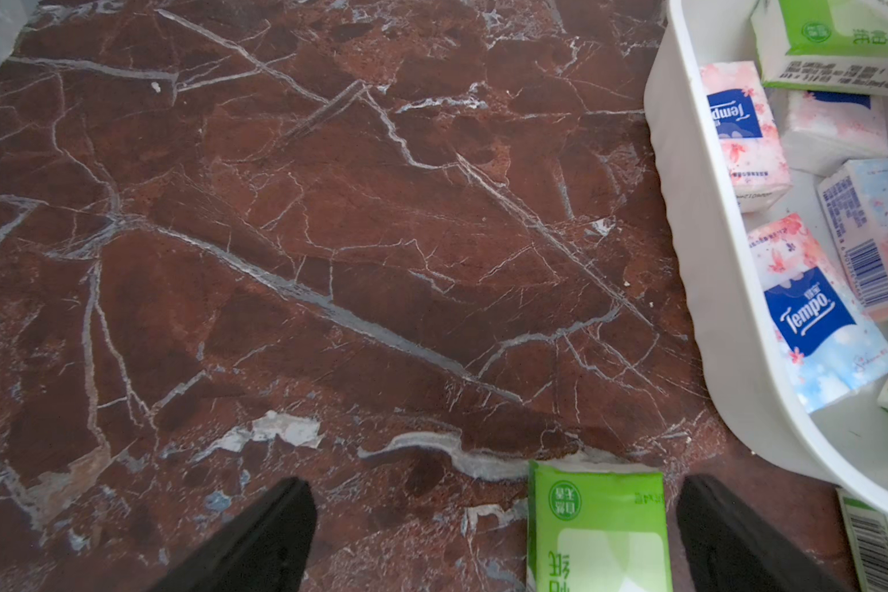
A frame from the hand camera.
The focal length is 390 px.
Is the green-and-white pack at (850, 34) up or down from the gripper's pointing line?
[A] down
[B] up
[B]
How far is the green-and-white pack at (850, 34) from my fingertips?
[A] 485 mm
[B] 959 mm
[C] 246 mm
[C]
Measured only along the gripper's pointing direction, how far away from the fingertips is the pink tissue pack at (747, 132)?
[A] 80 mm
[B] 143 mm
[B]
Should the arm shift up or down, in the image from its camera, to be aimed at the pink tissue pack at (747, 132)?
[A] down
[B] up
[B]
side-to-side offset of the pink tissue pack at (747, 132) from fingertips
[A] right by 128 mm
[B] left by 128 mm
[A]
